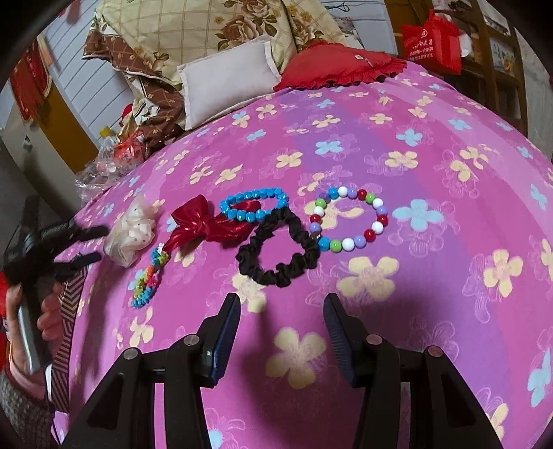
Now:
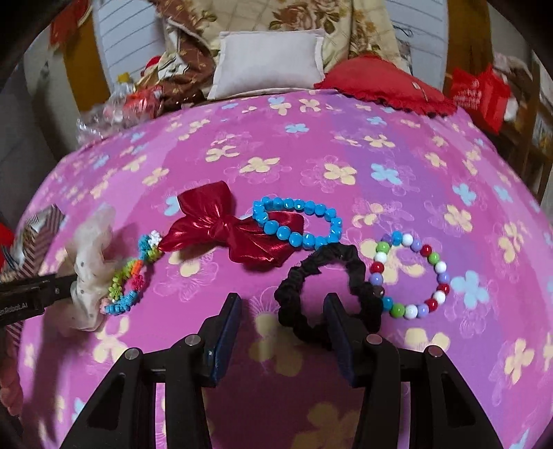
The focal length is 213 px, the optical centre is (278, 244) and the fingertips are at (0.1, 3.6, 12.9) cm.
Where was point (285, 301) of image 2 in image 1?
[241, 258]
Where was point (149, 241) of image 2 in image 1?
[158, 250]
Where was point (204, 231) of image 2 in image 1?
[191, 231]
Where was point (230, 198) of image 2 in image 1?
[207, 205]
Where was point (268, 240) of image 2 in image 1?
[234, 225]
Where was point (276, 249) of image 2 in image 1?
[240, 229]
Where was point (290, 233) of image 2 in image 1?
[246, 214]
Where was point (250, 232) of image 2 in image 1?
[222, 223]
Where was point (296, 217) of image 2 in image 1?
[253, 203]
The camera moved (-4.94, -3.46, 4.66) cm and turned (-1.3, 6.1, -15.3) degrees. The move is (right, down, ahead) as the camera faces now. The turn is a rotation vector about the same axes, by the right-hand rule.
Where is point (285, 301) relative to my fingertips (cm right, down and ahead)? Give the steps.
In image 1: (241, 258)
Lens distortion: small
Without the rotation = (241, 258) rotated by (1.3, -6.1, 15.3) degrees = (216, 240)
Parallax in x = 216 - 285 = -69 px
Pixels from centre = 216 - 278 = -62 px
Depth = (focal length × move right - pixels from centre × move ahead) / parallax = (213 × (-4.94) - (-62) × 4.66) / (-69) = (-1052.22 - (-288.92)) / (-69) = -763.3 / (-69) = 11.1 cm
Right of the camera = (x - centre x) × depth / focal length = (285 - 278) × 11.1 / 213 = 0.4 cm
Down from the camera = (y - centre y) × depth / focal length = (301 - 244) × 11.1 / 213 = 3.0 cm
Offset = (right, down, depth) - fingertips = (0.4, 3.0, 11.1) - (0.1, 3.6, 12.9) = (0.3, -0.6, -1.8) cm
Between the fingers? maybe
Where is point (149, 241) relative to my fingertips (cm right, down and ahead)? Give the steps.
In image 1: (158, 250)
Lens distortion: too large to triangulate
Depth ≈ 15.4 cm
Right of the camera ≈ -10.7 cm
Down from the camera ≈ -0.3 cm
Offset = (right, down, depth) - fingertips = (-10.7, -0.3, 15.4) - (0.1, 3.6, 12.9) = (-10.8, -3.9, 2.5) cm
Between the fingers? no
